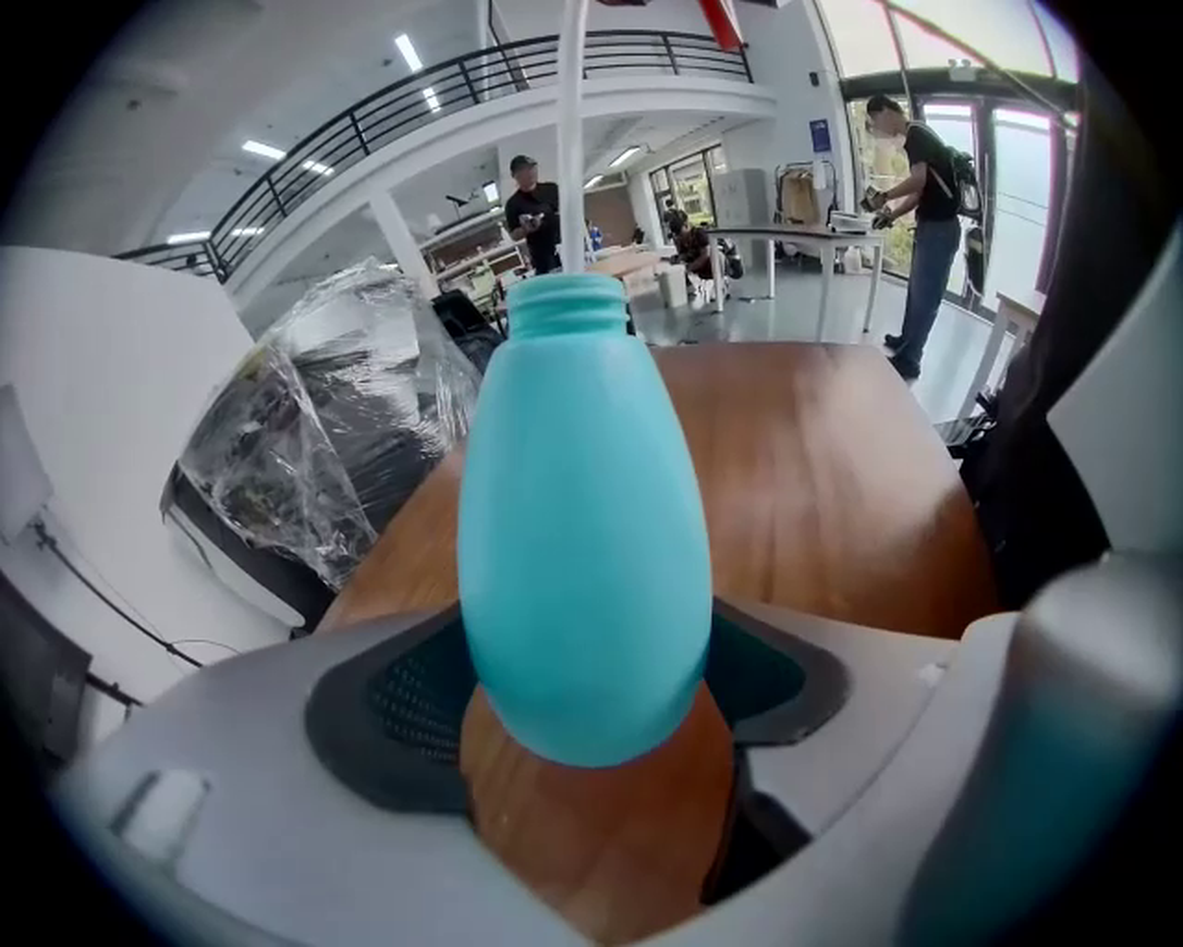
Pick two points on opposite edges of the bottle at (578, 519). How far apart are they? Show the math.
True size ~ 5.5 cm
Endpoints: (461, 519), (703, 519)
Size in the image = 703 - 461 = 242 px
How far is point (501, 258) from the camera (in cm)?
295.9
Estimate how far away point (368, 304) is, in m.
0.371
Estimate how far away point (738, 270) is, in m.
2.408
